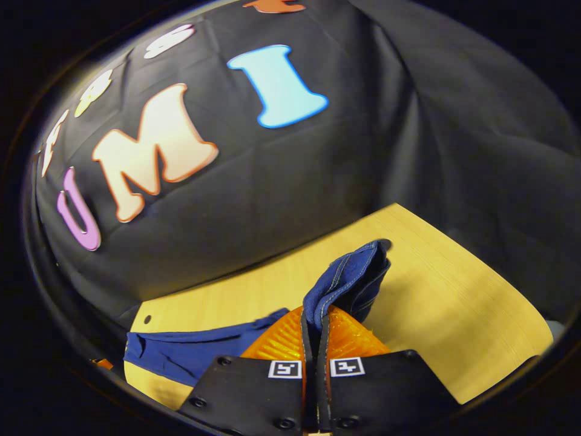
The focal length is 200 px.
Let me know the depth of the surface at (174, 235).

46.4 cm

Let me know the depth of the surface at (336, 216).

51.0 cm

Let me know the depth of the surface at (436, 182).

49.9 cm

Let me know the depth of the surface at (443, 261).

29.8 cm

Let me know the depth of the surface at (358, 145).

42.4 cm

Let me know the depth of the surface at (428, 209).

54.2 cm

